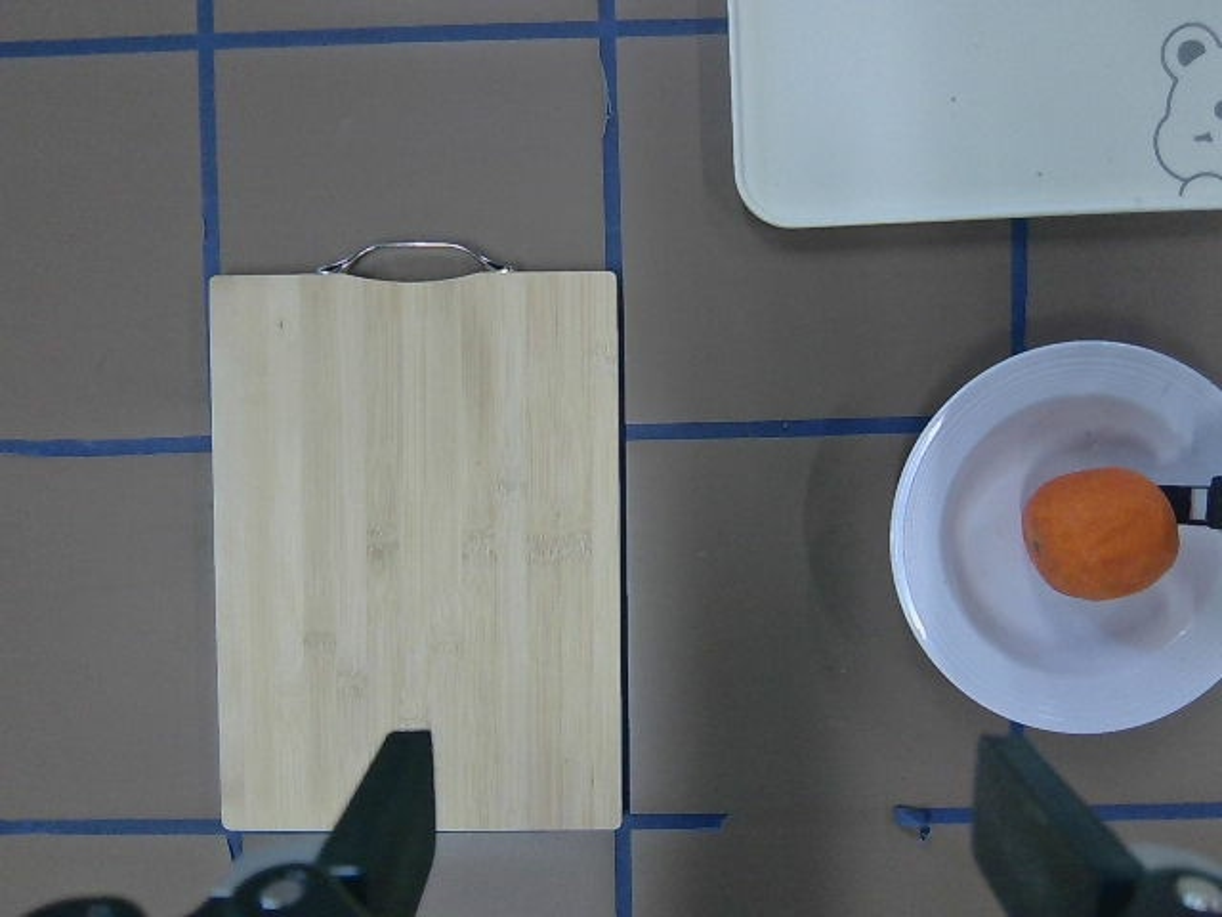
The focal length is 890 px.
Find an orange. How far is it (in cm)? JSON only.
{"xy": [1100, 533], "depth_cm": 46.4}
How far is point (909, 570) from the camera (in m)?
0.500
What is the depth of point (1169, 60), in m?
0.514
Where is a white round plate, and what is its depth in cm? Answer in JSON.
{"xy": [1058, 663], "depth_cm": 51.2}
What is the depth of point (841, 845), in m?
0.539
